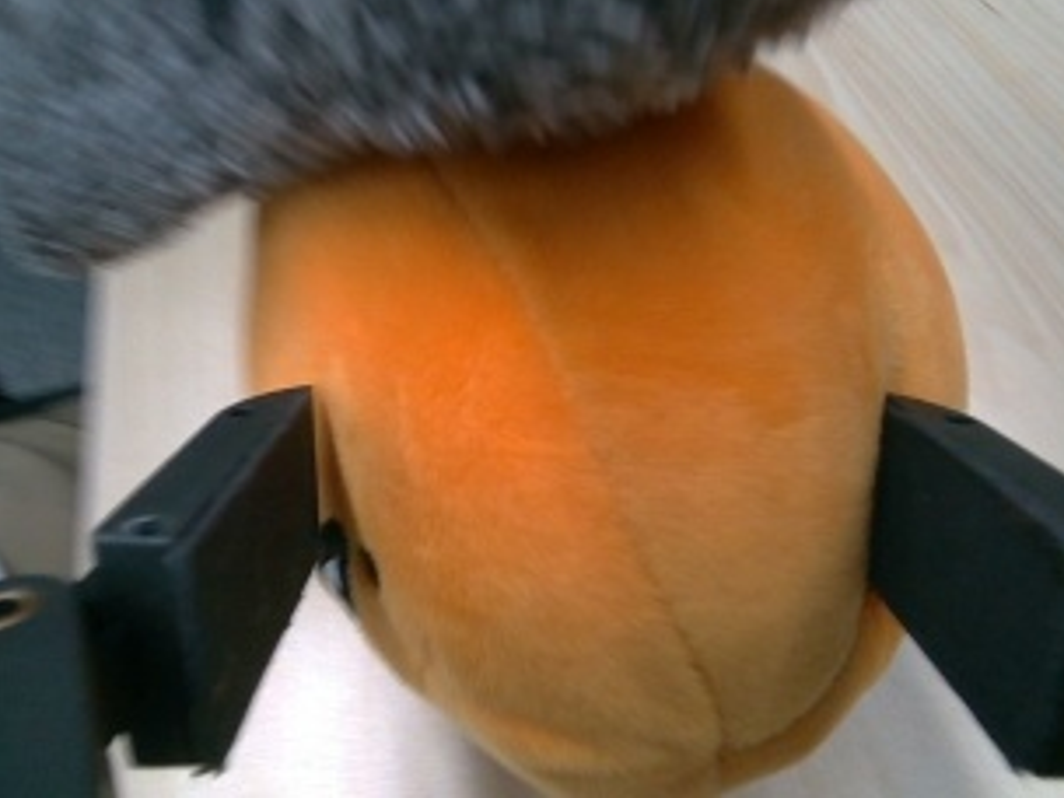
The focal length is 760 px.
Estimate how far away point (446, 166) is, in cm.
8.4
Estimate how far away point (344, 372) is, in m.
0.088
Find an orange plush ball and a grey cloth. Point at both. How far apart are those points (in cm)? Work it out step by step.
Orange plush ball: pixel (600, 327), depth ≈ 8.1 cm
Grey cloth: pixel (120, 106), depth ≈ 9.5 cm
Offset in the image plane ≈ 6.5 cm
Depth offset = 9.5 - 8.1 = 1.4 cm
Total distance = √(offset in the image plane² + depth offset²) = √(6.5² + 1.4²) = 6.6 cm
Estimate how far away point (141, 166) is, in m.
0.100
